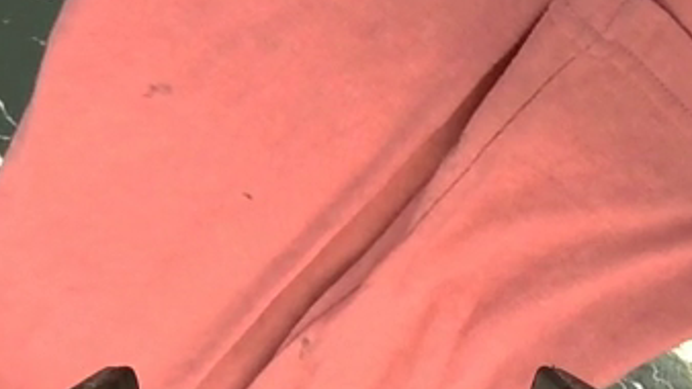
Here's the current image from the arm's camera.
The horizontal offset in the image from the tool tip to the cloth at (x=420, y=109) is 29 millimeters to the right.
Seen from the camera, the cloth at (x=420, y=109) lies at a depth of 267 millimeters.
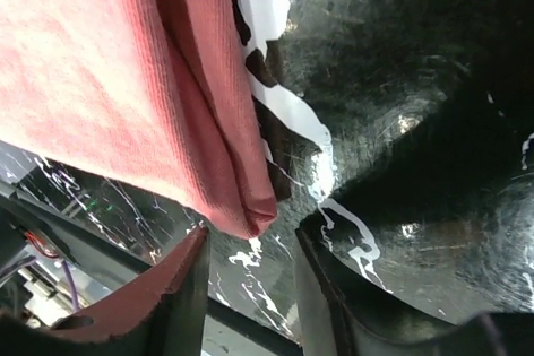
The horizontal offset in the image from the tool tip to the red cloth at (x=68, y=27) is 48 millimeters to the left.
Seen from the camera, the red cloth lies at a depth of 116 millimeters.
